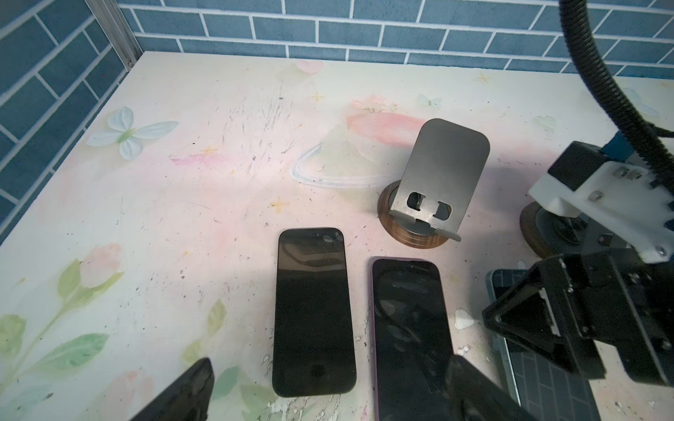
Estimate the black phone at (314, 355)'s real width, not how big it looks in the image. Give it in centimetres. Best guess: 7.2 cm.
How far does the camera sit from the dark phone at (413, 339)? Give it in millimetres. 220 mm, roughly.
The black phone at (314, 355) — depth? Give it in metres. About 0.211 m from the camera.
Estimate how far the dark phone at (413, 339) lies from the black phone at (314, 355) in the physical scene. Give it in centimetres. Just about 9.2 cm.
